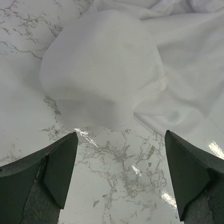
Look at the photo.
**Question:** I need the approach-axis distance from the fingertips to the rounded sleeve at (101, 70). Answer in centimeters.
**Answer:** 7.9

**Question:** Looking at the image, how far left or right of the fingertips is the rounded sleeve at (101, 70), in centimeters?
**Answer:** left 2.1

